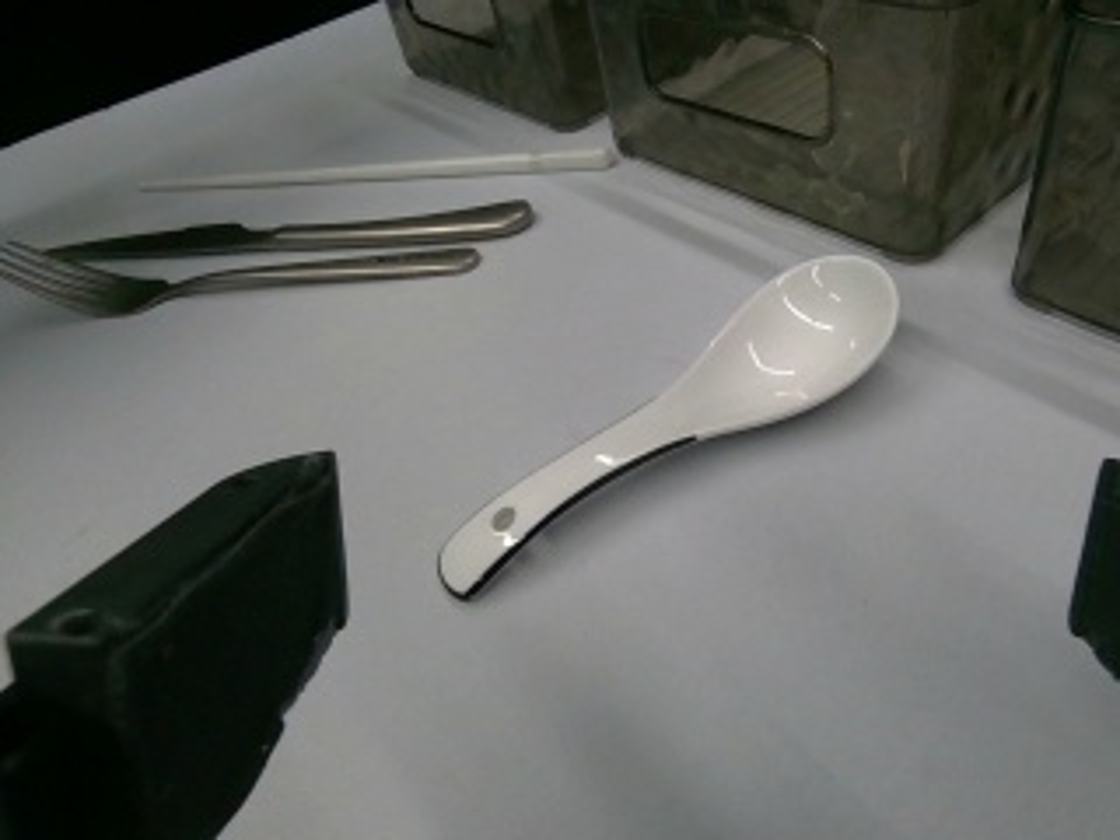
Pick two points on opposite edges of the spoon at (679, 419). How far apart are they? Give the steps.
Real size ~ 13.3 cm
Edge pixels: (443, 577), (892, 278)
Size in the image = sqrt((892 - 443)**2 + (577 - 278)**2) = 539 px
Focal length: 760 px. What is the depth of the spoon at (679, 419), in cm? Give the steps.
Distance = focal length * real size / size in the image = 760 * 13.3 / 539 = 18.8 cm
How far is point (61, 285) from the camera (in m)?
0.310
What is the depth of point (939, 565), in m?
0.161
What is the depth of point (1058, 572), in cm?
15.5
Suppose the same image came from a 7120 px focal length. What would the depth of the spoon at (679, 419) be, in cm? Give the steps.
Distance = focal length * real size / size in the image = 7120 * 13.3 / 539 = 175.7 cm
